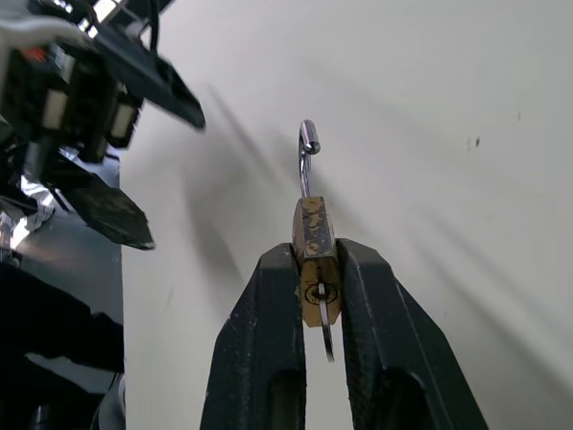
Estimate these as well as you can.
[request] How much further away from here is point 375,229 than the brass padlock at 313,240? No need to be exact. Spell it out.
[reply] eighty-three millimetres
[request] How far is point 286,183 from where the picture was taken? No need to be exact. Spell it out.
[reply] two hundred twenty-nine millimetres
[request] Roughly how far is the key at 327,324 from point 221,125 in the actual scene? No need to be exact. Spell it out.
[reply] two hundred forty-one millimetres
